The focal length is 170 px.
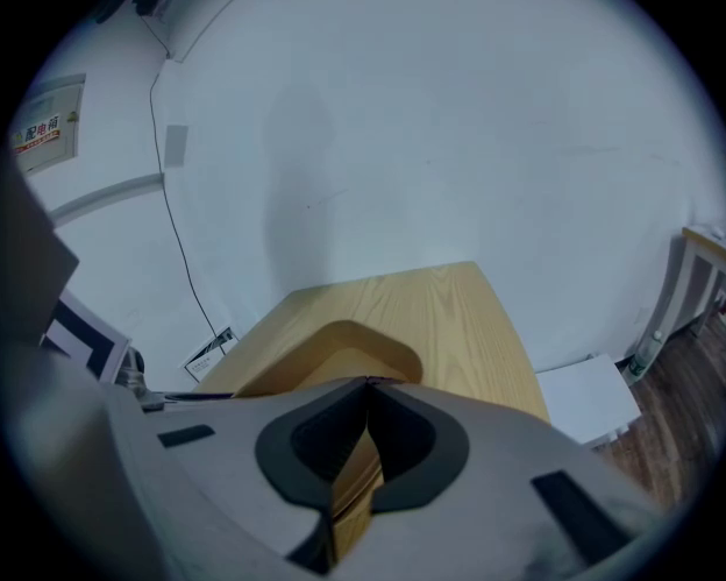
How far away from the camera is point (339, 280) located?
54.0 cm

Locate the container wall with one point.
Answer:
(336, 345)

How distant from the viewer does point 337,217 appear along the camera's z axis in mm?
441

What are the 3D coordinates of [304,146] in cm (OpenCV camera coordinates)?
(-15.4, -37.4, 36.7)

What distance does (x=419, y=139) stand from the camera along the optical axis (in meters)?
0.29

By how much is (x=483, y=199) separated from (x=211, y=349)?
1.14 m

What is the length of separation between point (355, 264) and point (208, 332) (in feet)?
2.57

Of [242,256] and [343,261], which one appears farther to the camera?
[242,256]

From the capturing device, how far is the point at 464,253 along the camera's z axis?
1.260 ft

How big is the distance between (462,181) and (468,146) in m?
0.08

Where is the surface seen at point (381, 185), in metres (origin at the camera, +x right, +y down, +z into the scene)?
(0.041, -0.244, 0.371)

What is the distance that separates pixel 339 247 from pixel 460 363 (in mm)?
409

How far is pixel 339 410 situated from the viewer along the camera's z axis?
0.07 meters

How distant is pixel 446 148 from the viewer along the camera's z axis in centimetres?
28.8

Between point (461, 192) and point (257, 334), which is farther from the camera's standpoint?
point (257, 334)

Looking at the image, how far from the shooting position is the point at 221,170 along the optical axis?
458mm

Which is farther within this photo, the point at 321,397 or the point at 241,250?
the point at 241,250

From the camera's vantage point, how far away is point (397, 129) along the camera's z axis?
297 mm
